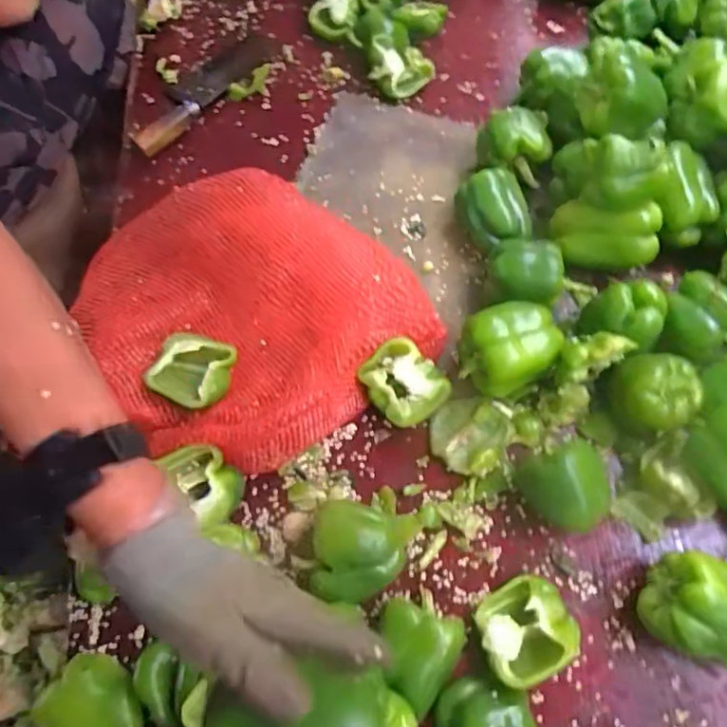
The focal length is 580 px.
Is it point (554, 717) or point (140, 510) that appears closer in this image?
point (140, 510)

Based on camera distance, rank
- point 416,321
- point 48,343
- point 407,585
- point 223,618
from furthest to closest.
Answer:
point 416,321 → point 407,585 → point 48,343 → point 223,618

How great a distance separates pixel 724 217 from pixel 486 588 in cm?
49.7

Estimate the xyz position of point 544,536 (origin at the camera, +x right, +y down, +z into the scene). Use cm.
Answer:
(19.1, 18.2, 59.4)

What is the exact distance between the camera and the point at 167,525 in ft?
1.017

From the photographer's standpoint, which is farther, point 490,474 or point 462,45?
point 462,45

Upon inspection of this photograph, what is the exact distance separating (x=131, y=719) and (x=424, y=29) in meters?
0.928

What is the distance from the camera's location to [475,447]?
61.4 cm

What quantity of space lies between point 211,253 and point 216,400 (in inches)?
6.99

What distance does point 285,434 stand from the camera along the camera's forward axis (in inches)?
24.77

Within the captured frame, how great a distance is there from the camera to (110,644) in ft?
1.971

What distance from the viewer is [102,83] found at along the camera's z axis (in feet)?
2.951

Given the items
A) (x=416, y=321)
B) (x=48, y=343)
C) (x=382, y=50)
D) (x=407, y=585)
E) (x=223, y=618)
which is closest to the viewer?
(x=223, y=618)

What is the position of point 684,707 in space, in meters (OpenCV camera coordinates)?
(0.309, 0.331, 0.528)

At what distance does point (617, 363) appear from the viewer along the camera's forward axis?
61.3 centimetres

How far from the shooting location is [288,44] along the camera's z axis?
2.919 feet

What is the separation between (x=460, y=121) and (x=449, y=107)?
0.031 meters

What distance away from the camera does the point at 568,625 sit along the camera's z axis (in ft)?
1.669

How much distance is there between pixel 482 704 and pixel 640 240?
1.670ft

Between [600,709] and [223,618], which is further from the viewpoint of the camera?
[600,709]

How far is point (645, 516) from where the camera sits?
1.911 feet

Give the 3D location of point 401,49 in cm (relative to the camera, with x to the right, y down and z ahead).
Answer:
(5.6, -43.7, 82.9)

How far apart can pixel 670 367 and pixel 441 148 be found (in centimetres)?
42.0
